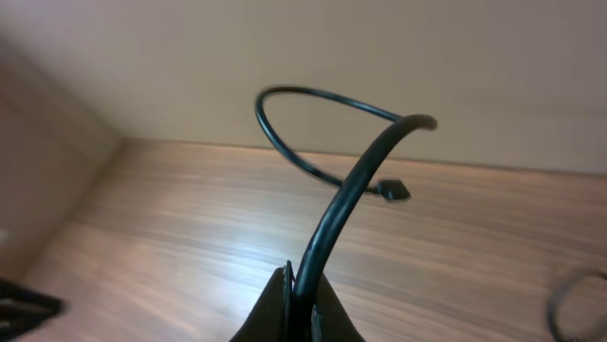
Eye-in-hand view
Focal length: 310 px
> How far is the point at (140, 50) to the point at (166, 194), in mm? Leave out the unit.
327
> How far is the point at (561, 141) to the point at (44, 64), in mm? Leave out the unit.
1018
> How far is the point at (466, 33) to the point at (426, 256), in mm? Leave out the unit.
291
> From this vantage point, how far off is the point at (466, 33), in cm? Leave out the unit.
32.0
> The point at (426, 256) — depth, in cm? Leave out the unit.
43.9
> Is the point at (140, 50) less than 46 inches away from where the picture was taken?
Yes.
